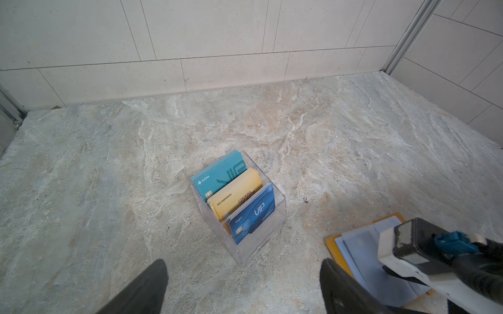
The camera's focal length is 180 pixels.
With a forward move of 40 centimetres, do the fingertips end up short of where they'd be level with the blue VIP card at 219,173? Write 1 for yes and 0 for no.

0

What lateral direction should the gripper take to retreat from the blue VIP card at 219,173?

Right.

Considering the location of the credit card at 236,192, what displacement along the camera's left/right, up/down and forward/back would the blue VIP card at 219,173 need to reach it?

2.7 centimetres right, 2.5 centimetres down, 0.5 centimetres back.

